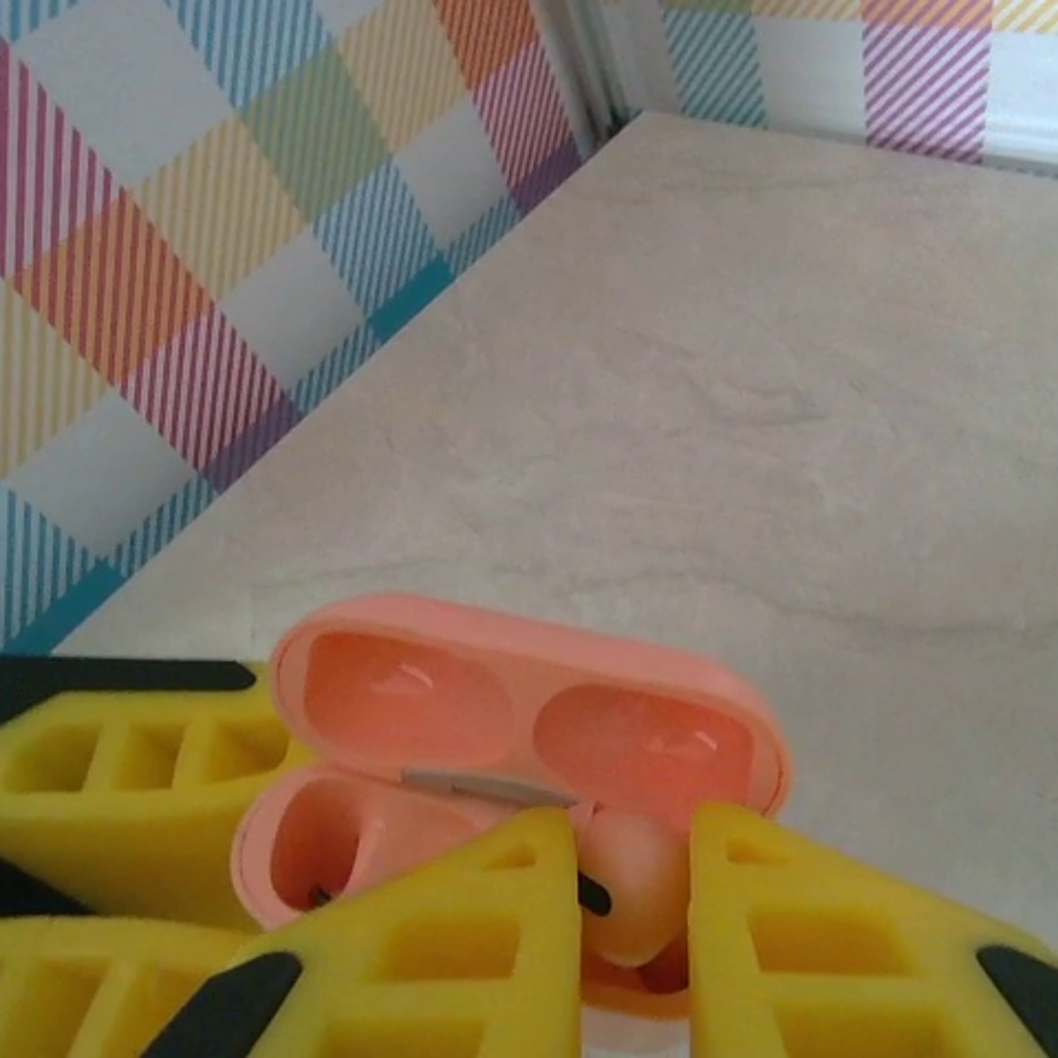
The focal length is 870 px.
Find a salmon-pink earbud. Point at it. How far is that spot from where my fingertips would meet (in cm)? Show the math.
Where the fingertips would meet: at (633, 858), depth ≈ 9.3 cm
Salmon-pink earbud: at (627, 889), depth ≈ 9.1 cm
Ahead = object depth − fingertip depth = 9.1 − 9.3 = -0.2 cm
Right of the fingertips ≈ -0.1 cm
Down from the fingertips ≈ 0.3 cm
Distance = √(ahead² + right² + down²) = √((-0.2)² + (-0.1)² + 0.3²) = 0.4 cm
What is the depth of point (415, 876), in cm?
7.5
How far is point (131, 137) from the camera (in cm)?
51.1
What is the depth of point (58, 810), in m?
0.104
